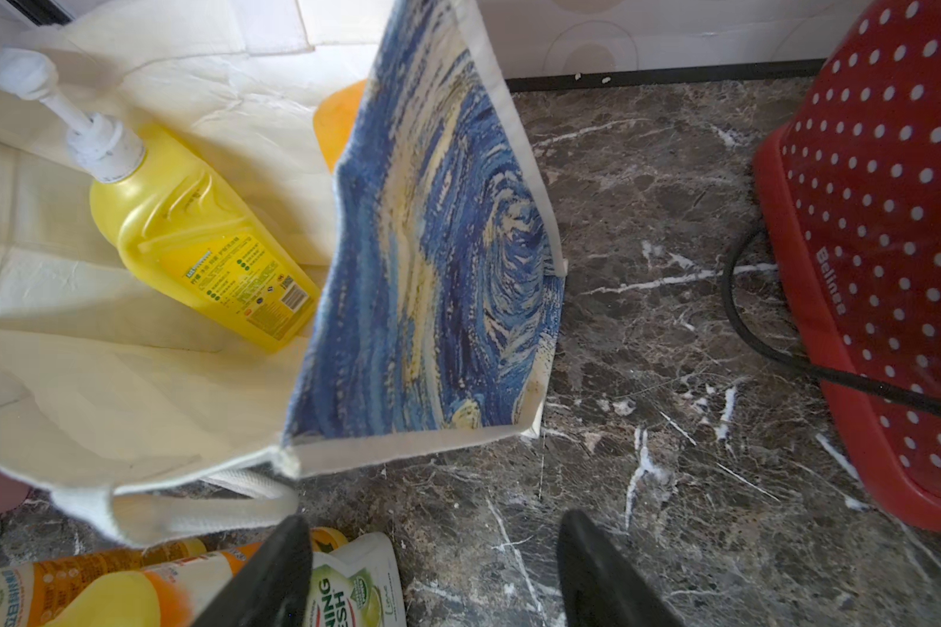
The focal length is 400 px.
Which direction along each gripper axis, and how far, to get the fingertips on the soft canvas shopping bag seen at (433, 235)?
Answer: Left by 0.001 m, up by 0.049 m, forward by 0.069 m
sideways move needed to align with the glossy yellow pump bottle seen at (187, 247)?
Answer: Left by 0.181 m
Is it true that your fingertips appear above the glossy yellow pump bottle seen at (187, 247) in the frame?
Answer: No
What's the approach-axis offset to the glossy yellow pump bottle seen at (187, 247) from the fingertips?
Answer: Around 0.212 m
